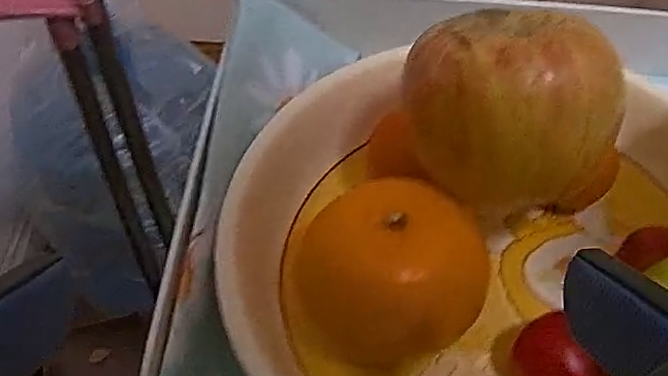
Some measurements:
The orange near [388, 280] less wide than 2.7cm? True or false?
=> false
